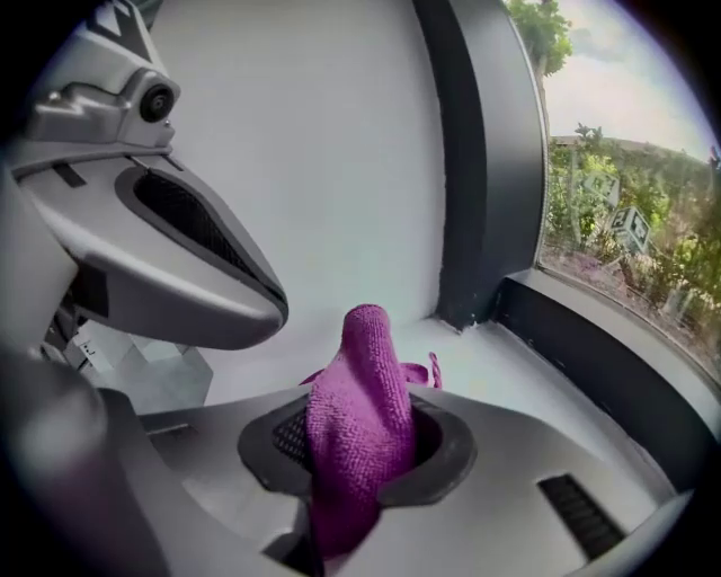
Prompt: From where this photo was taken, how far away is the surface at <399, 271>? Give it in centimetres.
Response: 15.2cm

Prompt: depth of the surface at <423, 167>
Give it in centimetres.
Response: 11.6cm

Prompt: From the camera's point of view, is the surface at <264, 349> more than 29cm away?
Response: No

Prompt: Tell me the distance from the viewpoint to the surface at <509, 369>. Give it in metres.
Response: 0.108m

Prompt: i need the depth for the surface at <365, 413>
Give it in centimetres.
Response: 6.3cm

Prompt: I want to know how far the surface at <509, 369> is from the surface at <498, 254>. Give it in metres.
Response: 0.098m

